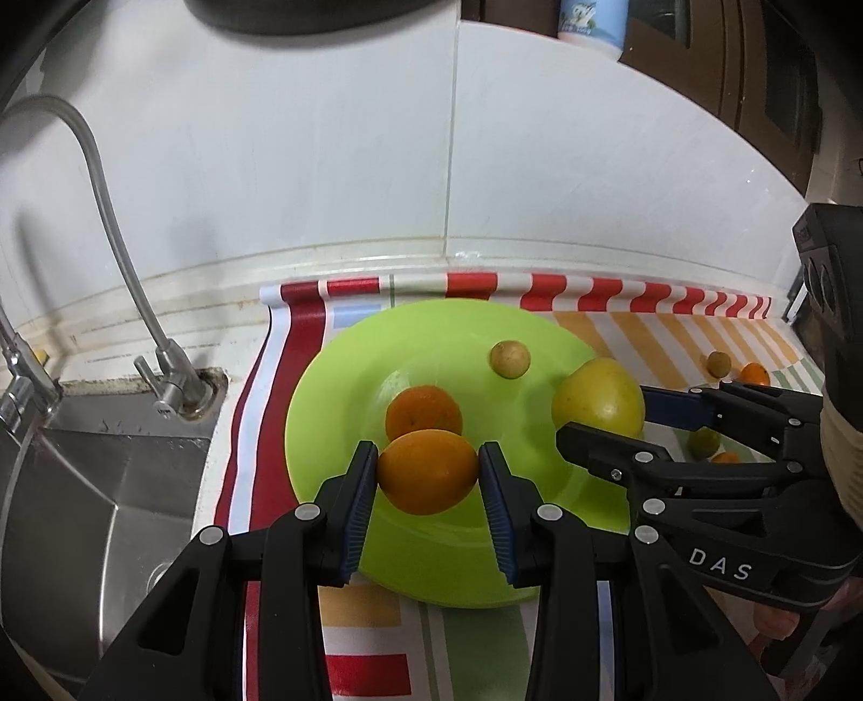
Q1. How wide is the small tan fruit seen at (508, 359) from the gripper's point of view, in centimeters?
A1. 2.9

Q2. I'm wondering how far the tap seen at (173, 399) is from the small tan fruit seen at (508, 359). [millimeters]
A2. 239

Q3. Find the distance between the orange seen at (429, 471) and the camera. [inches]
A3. 4.2

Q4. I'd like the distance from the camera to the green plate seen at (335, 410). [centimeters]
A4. 19.3

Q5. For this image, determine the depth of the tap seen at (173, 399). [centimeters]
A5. 18.5

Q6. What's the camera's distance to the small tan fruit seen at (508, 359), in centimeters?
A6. 21.5

